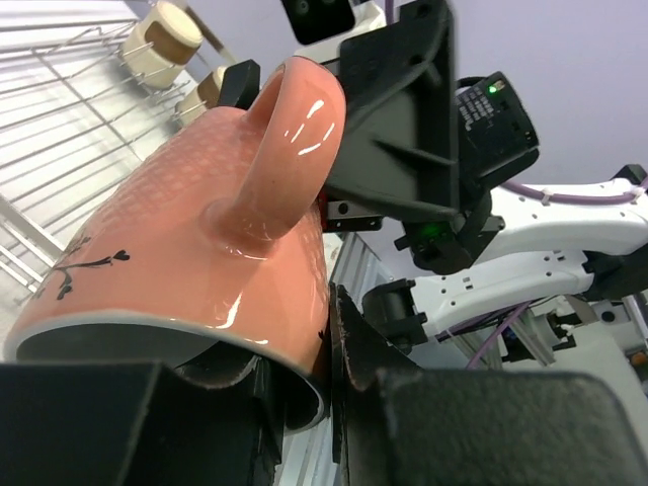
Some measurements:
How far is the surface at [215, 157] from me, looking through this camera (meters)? 0.115 meters.
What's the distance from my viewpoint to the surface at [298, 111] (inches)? 3.3 inches.
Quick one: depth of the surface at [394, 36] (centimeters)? 17.3 centimeters.
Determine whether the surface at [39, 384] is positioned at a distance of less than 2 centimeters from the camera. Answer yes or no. No.
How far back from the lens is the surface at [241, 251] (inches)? 3.8 inches.
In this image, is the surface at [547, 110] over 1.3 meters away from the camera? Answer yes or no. No.
